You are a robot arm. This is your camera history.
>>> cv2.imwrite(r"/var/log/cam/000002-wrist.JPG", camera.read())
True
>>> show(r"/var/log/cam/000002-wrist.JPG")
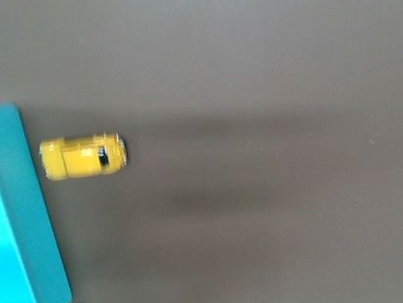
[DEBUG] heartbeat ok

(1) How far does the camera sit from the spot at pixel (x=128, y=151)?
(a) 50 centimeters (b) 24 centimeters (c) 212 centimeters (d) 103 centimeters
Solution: (a) 50 centimeters
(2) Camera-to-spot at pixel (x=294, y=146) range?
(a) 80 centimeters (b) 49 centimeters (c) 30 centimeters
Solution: (b) 49 centimeters
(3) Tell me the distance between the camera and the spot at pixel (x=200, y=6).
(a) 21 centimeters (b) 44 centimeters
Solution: (b) 44 centimeters
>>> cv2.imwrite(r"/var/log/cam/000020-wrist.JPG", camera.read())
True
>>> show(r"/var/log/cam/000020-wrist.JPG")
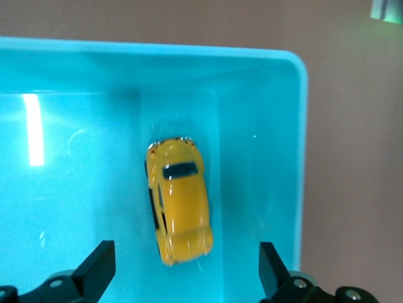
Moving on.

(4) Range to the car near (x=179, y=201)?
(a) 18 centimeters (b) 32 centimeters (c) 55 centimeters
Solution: (a) 18 centimeters
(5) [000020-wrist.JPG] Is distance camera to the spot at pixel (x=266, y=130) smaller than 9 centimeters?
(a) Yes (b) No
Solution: (b) No
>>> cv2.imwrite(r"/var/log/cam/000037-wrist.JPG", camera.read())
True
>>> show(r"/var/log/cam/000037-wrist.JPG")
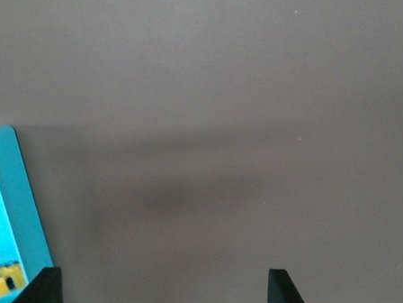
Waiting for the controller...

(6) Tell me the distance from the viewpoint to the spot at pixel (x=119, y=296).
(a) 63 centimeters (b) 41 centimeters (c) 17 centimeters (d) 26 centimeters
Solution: (a) 63 centimeters
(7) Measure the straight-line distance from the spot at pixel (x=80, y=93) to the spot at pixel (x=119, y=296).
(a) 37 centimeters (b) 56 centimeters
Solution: (a) 37 centimeters
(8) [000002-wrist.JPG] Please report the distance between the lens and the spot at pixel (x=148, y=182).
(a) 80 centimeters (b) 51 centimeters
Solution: (b) 51 centimeters
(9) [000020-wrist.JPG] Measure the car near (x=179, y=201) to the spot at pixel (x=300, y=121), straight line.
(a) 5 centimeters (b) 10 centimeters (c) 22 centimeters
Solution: (b) 10 centimeters
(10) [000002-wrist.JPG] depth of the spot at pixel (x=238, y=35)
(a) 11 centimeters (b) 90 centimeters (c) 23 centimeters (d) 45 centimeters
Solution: (d) 45 centimeters
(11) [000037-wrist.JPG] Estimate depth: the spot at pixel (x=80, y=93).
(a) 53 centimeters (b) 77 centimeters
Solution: (a) 53 centimeters
